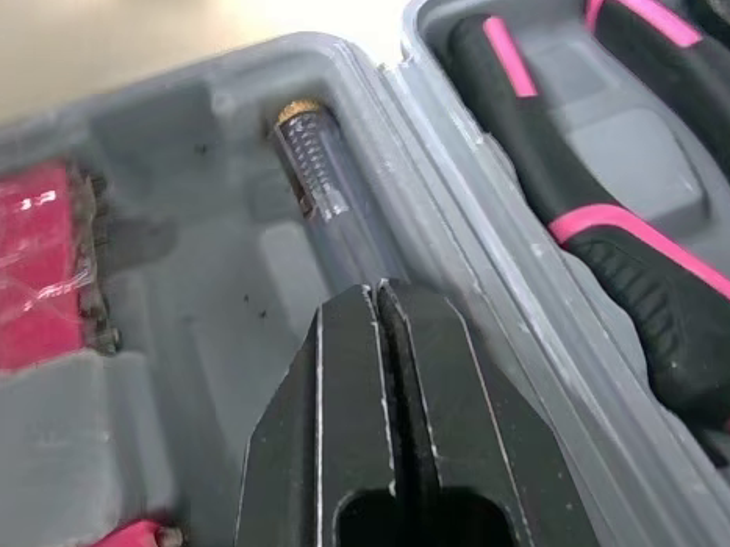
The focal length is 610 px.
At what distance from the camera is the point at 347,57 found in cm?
12.6

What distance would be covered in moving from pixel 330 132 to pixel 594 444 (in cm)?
7.5

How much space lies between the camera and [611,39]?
137 mm

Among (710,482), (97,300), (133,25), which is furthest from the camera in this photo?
(133,25)

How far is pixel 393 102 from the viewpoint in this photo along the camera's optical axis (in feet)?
0.398

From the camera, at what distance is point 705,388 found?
92 mm

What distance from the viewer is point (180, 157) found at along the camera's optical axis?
130mm

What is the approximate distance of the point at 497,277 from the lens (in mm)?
102

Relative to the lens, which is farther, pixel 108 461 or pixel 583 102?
pixel 583 102

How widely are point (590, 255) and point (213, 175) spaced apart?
0.246ft

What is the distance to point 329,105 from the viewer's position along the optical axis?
4.98 inches

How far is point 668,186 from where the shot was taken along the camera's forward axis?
116mm

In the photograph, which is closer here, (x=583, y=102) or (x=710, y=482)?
(x=710, y=482)

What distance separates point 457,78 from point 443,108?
0.56 inches

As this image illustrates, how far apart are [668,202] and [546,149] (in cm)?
2.4

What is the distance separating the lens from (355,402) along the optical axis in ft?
0.216

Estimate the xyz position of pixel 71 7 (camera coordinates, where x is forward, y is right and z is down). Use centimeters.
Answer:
(17.3, -8.7, -7.9)

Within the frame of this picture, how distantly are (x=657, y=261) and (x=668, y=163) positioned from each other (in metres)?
0.028

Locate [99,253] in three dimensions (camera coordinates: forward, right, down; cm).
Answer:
(11.7, -5.2, -0.4)

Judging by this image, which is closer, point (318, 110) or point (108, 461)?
point (108, 461)

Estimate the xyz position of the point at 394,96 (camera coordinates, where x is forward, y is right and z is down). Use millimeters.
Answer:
(121, 6, -35)

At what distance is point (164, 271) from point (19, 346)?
29 mm

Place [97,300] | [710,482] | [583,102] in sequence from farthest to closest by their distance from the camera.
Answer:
1. [583,102]
2. [97,300]
3. [710,482]
